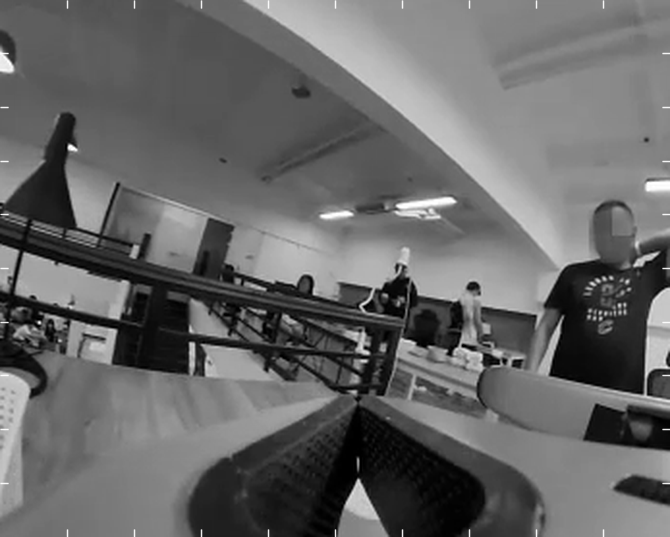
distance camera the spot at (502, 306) ~4.32 meters
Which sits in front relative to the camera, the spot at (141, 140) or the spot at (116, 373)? the spot at (116, 373)
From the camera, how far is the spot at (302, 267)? ~6.45 meters
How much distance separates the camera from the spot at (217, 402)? ~0.61 meters
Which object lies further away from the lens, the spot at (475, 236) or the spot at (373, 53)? the spot at (475, 236)
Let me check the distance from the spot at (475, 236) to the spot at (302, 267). ~3.68 meters
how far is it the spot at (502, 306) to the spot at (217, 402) ~4.80 meters
